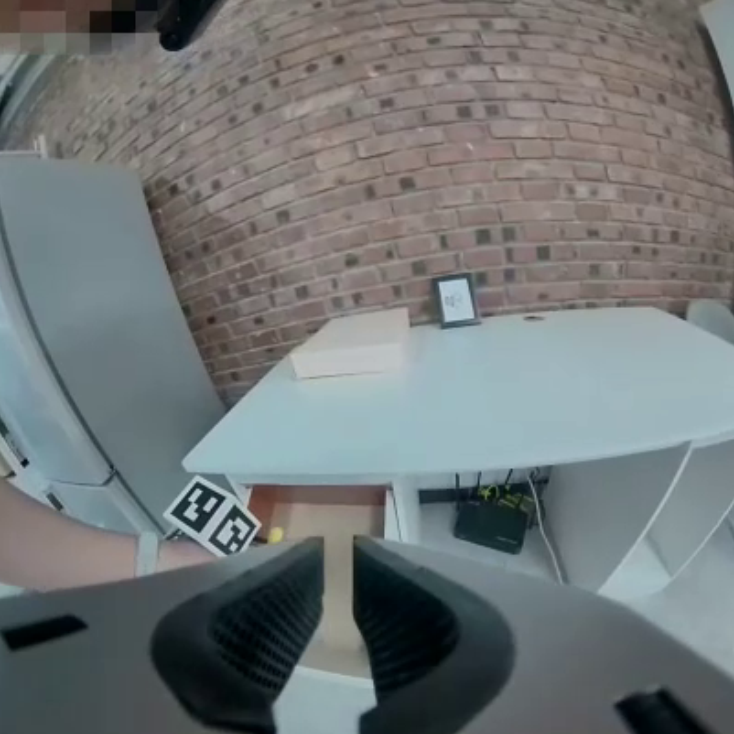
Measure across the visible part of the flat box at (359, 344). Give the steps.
Real span ≈ 25.3 cm
Edge pixels: (289, 355), (407, 338)
Apparent span = √((407 − 289)² + (355 − 338)²) = 119 px
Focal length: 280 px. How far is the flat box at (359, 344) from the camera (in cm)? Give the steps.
Distance from the camera = focal length × real span ÷ apparent span = 280 × 25.3 ÷ 119 = 59.5 cm
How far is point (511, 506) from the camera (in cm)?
95.0
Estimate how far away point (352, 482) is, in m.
0.407
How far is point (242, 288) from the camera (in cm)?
85.1
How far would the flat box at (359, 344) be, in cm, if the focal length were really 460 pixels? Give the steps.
Distance from the camera = focal length × real span ÷ apparent span = 460 × 25.3 ÷ 119 = 97.8 cm
